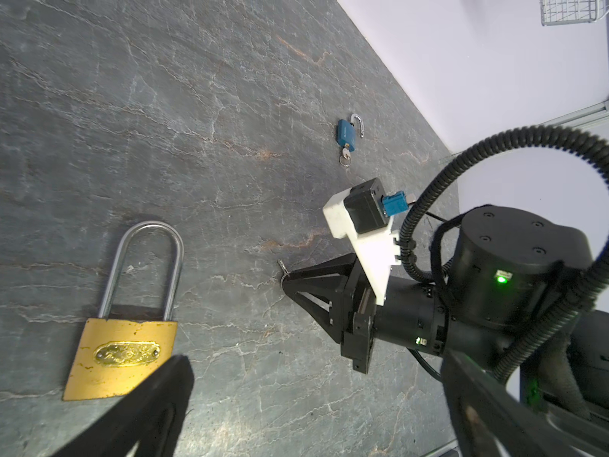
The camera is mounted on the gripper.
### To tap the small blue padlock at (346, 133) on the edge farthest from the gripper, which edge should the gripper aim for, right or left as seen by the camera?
right

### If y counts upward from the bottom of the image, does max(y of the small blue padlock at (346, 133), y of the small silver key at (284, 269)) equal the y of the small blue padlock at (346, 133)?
yes

